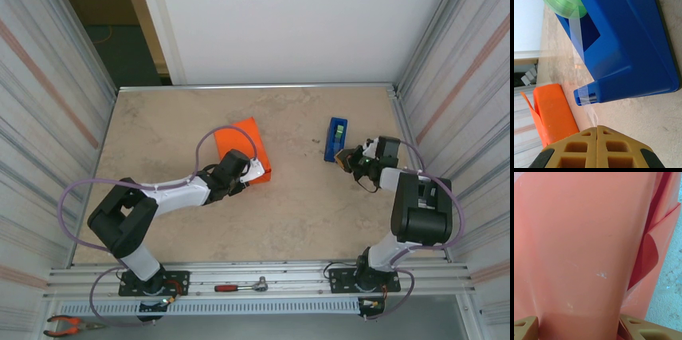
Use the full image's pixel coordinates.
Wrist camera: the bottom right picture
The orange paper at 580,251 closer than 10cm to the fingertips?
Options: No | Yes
Yes
